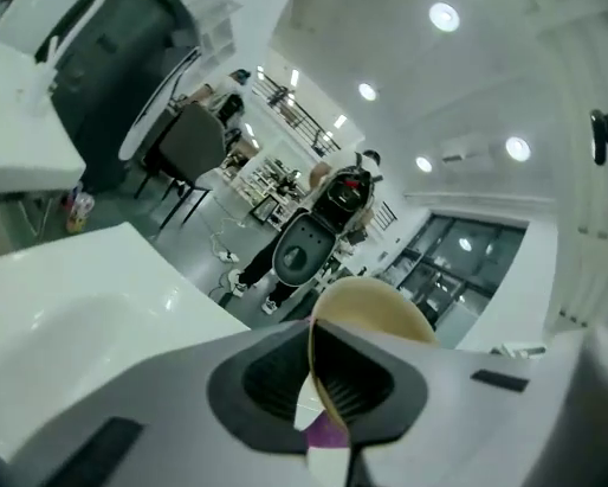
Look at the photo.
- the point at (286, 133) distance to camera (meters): 4.31
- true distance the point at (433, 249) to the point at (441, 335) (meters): 2.49
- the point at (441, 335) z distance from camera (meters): 2.84
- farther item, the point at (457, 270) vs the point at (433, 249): point at (433, 249)
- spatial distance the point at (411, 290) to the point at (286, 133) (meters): 5.35
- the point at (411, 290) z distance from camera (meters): 4.17
